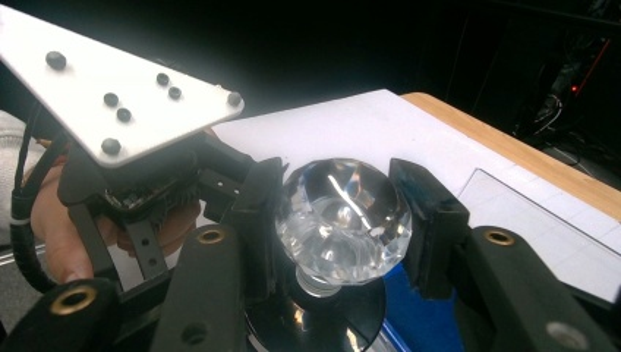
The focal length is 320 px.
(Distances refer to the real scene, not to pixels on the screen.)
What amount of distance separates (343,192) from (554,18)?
135.4 cm

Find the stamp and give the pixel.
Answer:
[344, 220]

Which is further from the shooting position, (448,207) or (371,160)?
(371,160)

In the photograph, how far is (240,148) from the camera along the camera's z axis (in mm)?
430

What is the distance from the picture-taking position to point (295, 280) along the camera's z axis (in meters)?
0.093

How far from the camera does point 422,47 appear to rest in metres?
1.363

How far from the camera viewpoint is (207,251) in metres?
0.066

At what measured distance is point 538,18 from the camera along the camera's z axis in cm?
108.7

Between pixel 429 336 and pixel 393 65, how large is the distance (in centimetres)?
119.8

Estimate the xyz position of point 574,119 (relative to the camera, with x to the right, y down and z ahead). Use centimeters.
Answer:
(140.5, -29.8, 167.4)

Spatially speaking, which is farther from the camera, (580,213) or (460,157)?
(460,157)

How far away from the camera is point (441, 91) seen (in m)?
1.454

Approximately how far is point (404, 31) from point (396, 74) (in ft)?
0.526

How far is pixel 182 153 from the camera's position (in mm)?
163

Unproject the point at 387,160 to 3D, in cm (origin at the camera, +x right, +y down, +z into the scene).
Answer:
(10.2, -2.0, 41.8)

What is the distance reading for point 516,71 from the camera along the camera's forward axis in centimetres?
131.2

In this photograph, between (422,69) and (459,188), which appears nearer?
(459,188)

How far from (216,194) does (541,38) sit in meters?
1.497
